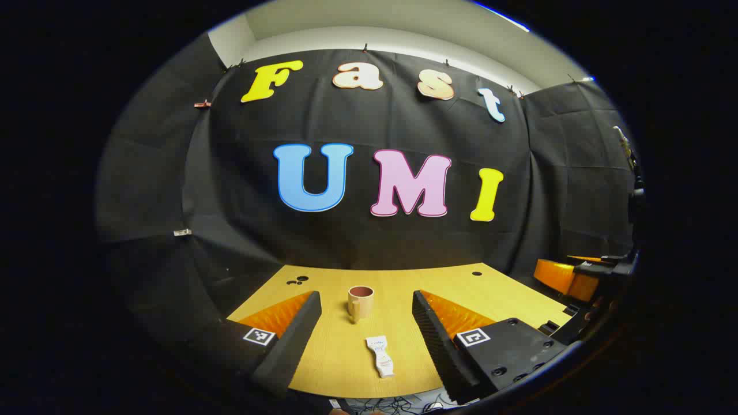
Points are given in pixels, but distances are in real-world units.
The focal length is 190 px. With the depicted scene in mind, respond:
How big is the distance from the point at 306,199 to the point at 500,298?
2.900 feet

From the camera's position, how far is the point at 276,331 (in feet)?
0.253

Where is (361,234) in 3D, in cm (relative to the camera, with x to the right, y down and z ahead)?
(-2.9, 11.3, 78.2)

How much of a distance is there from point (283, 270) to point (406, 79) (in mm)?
1192

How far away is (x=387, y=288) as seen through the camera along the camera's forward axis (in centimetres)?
67.7

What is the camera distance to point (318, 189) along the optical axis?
710mm

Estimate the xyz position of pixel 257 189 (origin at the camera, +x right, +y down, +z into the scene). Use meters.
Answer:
(-0.478, -0.106, 0.689)

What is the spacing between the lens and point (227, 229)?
0.684 metres

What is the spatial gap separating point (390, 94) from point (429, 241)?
78.1cm

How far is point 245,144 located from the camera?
0.646 metres

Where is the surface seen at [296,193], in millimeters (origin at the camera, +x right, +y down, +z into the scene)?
(-289, -81, 701)

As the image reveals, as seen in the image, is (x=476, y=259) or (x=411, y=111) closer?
(x=411, y=111)

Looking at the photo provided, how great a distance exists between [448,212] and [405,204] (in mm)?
213

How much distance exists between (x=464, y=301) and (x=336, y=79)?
1.176m

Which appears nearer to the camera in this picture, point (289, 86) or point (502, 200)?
point (289, 86)

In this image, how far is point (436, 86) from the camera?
66.3 centimetres

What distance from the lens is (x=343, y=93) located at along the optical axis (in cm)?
65.0

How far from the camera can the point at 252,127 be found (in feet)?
2.086

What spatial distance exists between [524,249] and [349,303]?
40.41 inches

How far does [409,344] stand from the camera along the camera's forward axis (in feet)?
1.152

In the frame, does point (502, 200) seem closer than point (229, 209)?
No
